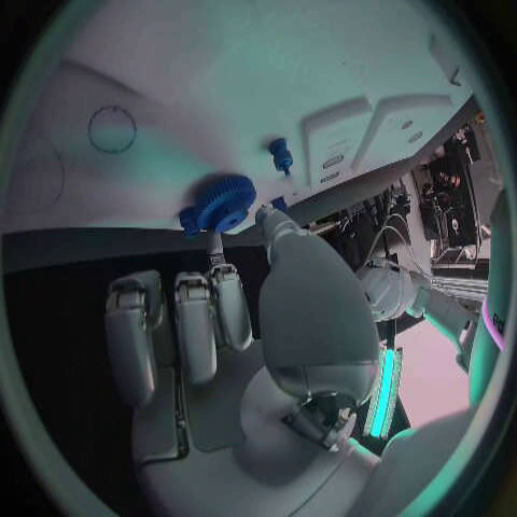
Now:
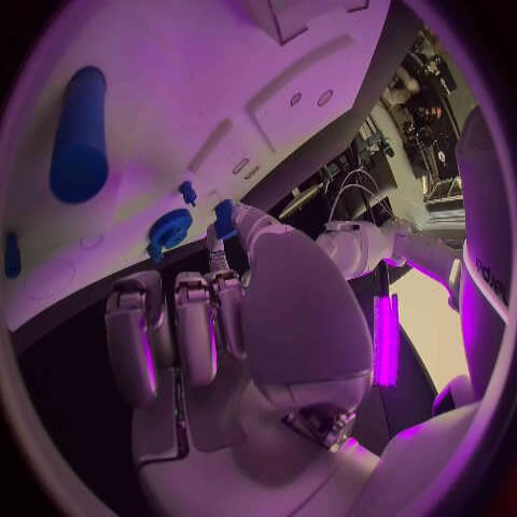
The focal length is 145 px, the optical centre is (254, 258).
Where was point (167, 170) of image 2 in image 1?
[288, 100]
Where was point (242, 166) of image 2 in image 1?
[333, 163]
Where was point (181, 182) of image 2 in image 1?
[280, 136]
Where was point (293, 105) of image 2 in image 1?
[402, 128]
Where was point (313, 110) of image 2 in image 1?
[404, 142]
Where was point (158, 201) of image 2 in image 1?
[241, 143]
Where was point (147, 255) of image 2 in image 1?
[177, 225]
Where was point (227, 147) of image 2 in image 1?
[344, 130]
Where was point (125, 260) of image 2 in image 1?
[145, 217]
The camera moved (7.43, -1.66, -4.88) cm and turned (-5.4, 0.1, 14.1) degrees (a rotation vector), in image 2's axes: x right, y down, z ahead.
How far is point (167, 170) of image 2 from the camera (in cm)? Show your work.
Same point in image 1: (288, 100)
Lens distortion: too large to triangulate
Depth by eye ≈ 10.2 cm
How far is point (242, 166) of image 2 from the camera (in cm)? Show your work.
Same point in image 1: (333, 163)
Lens distortion: too large to triangulate
Depth by eye ≈ 17.5 cm
